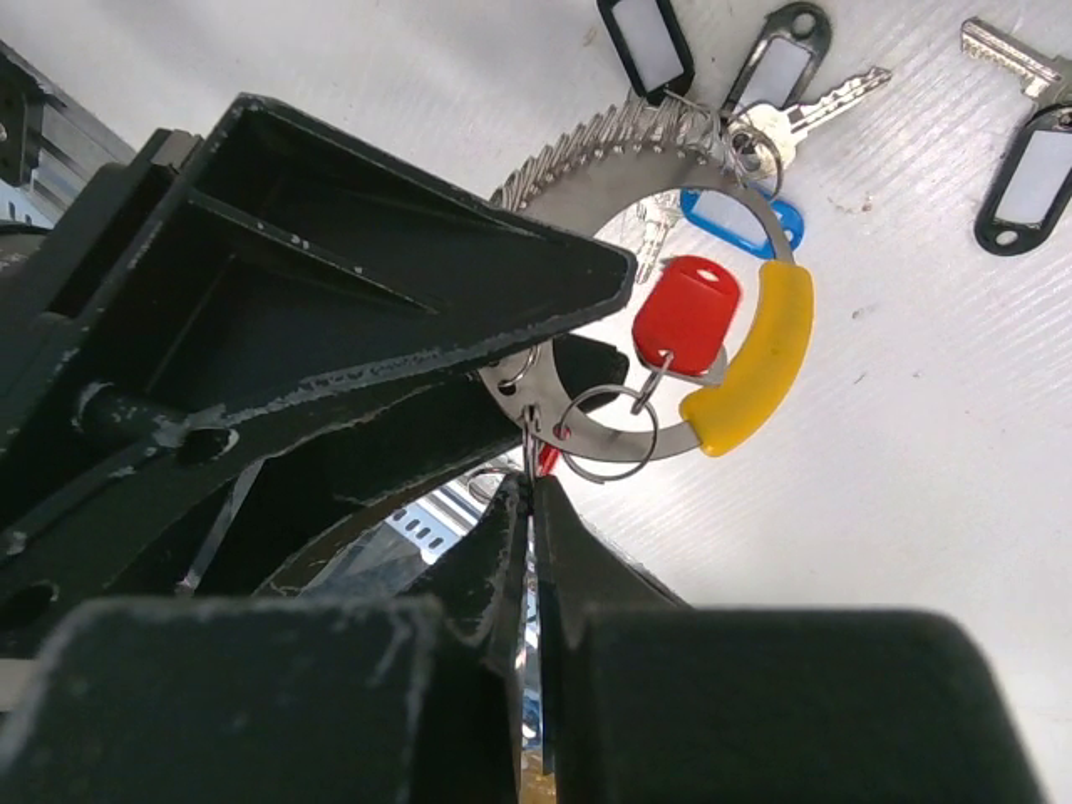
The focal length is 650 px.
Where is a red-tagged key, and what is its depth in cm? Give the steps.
Location: (687, 314)
Opposite edges: (647, 299), (725, 333)
Apparent size = sqrt((725 - 647)^2 + (333 - 299)^2) = 85 px
Actual size: about 2.1 cm
Depth = focal length * actual size / apparent size = 650 * 2.1 / 85 = 16.1 cm
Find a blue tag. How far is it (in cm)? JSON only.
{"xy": [709, 210], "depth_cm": 24.6}
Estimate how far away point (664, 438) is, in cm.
16.6
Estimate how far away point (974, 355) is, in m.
0.249
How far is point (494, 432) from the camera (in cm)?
15.2
